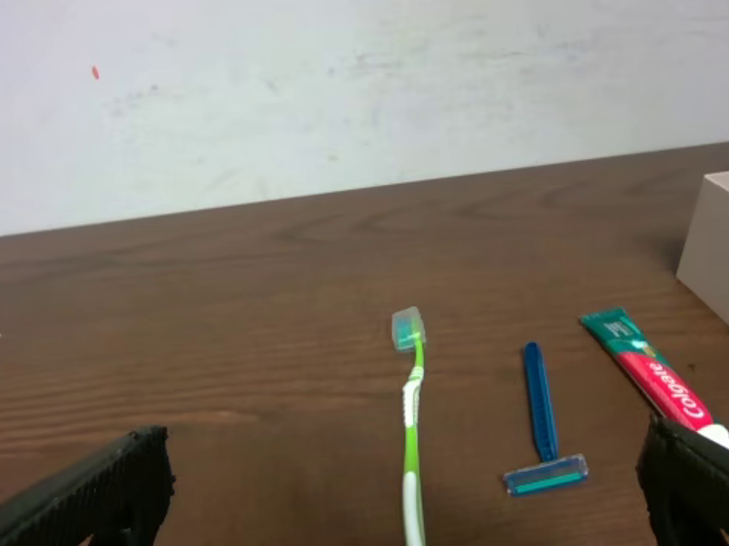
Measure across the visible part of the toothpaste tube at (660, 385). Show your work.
Real span: about 2.2 cm
Endpoints: (647, 397), (675, 373)
Span in the image = sqrt((675 - 647)^2 + (397 - 373)^2) = 37 px
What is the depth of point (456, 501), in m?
0.26
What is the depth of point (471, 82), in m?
0.57
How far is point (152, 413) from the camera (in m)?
0.33
